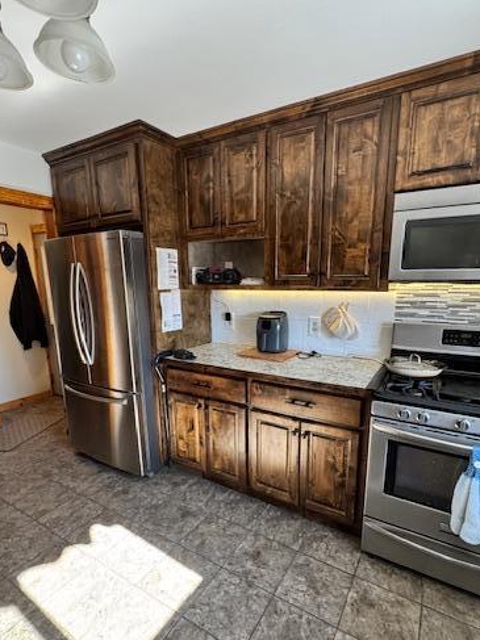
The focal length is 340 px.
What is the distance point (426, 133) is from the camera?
1.78 m

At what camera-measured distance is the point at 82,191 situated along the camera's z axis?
2.65m

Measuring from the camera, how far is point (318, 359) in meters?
2.30

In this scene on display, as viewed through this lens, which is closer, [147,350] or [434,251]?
[434,251]

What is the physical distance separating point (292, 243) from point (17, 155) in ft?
6.98

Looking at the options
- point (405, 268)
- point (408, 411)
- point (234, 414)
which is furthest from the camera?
point (234, 414)

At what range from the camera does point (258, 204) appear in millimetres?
2291

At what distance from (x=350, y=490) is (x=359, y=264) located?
1.29 metres

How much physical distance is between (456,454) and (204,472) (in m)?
1.66

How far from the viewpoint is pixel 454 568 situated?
1.50 meters

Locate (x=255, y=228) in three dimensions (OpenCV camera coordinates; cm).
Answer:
(11, -59, 231)

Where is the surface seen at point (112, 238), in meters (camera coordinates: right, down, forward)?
(-0.81, -0.50, 2.22)

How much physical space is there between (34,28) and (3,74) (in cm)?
46

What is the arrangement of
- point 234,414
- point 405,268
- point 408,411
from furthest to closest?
1. point 234,414
2. point 405,268
3. point 408,411

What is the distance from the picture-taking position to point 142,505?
2204 millimetres

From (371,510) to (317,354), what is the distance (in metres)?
1.06

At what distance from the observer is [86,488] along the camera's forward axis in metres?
2.42

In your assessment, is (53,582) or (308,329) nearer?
(53,582)

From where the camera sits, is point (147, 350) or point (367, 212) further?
point (147, 350)

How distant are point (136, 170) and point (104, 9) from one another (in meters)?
1.02

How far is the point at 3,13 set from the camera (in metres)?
1.40

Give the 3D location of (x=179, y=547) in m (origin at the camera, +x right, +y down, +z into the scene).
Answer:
(-0.34, 1.30, 1.83)

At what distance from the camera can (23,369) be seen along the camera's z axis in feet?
13.6
